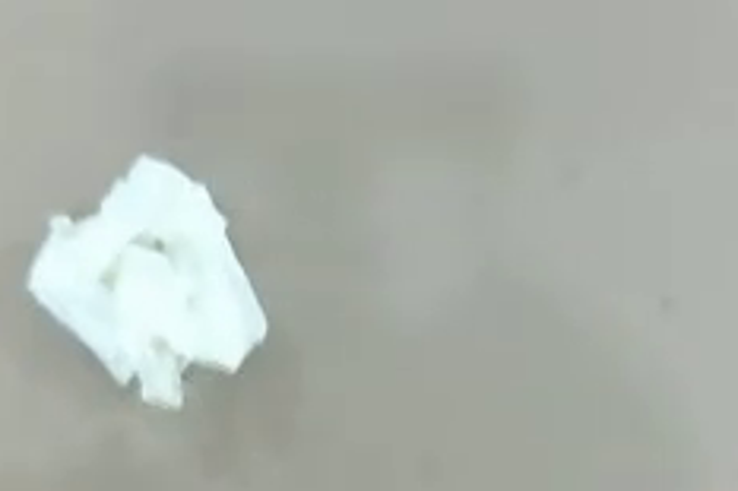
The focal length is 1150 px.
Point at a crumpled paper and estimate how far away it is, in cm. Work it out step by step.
Position in the image: (150, 283)
Endpoints: (96, 210), (211, 369)
Apparent span = √((211 - 96)² + (369 - 210)²) = 196 px
True span ≈ 4.3 cm
Distance from the camera = focal length × true span / apparent span = 1150 × 4.3 / 196 = 25.2 cm
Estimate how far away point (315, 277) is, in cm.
25.8
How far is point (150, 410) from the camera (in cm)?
25.8
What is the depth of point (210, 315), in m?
0.244
